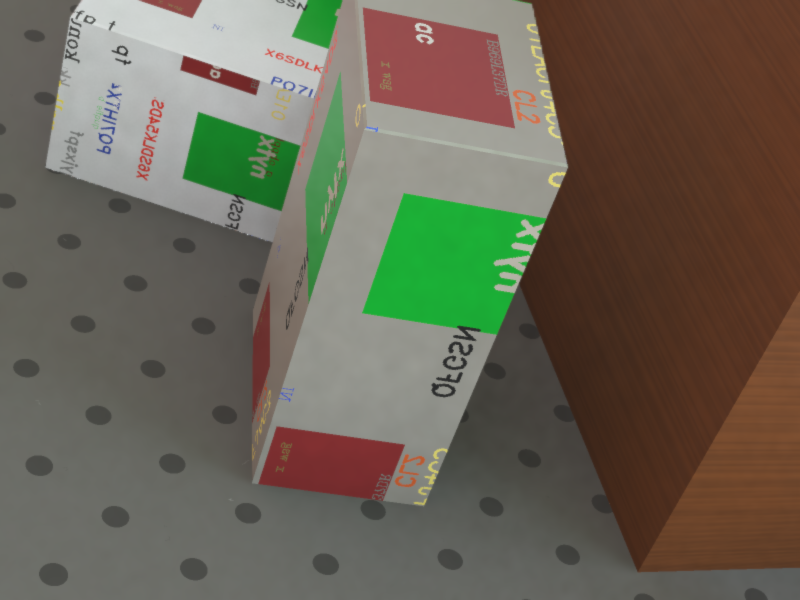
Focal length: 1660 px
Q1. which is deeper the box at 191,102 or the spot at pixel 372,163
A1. The box at 191,102.

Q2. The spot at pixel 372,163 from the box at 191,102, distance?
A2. approx 18.4 cm

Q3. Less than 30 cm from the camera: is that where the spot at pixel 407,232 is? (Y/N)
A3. N.

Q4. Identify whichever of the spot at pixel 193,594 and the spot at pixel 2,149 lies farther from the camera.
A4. The spot at pixel 2,149 lies farther out.

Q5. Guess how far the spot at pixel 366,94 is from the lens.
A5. The spot at pixel 366,94 sits about 51.9 cm away.

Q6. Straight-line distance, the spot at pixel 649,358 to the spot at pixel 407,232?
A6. Around 13.9 cm.

